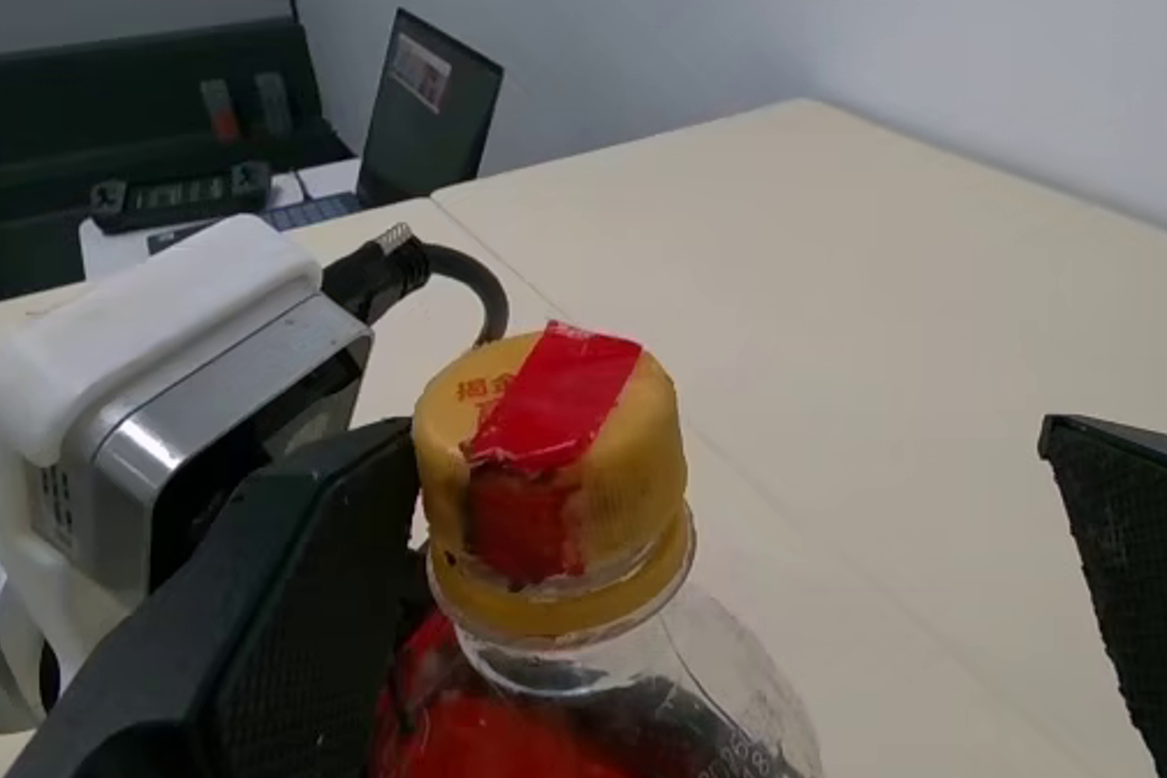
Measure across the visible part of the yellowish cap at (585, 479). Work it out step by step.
True size ≈ 2.6 cm
Edge pixels: (424, 501), (684, 467)
Size in pixels = √((684 - 424)² + (501 - 467)²) = 262 px
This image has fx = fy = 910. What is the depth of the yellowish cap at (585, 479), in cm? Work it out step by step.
Depth = focal length × true size / size in pixels = 910 × 2.6 / 262 = 9.0 cm
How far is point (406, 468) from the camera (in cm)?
9.0
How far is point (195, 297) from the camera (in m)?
0.123
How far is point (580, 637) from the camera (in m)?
0.094
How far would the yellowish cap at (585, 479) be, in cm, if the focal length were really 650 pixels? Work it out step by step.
Depth = focal length × true size / size in pixels = 650 × 2.6 / 262 = 6.5 cm
